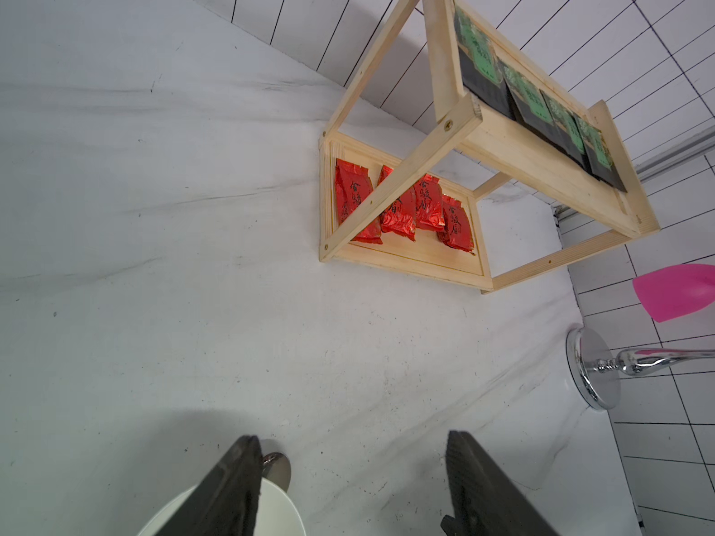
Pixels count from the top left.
How far does the hand need to go straight ahead to be even with the red tea bag near (399, 217)?
[A] 32 cm
[B] 17 cm

A

What is the separation between the fingertips and the red pouch near (353, 185)?
[A] 58 cm
[B] 10 cm
[C] 17 cm
[D] 32 cm

D

How far is the red tea bag near (399, 217) displaced sideways from the gripper fingers?
[A] 7 cm left
[B] 7 cm right

B

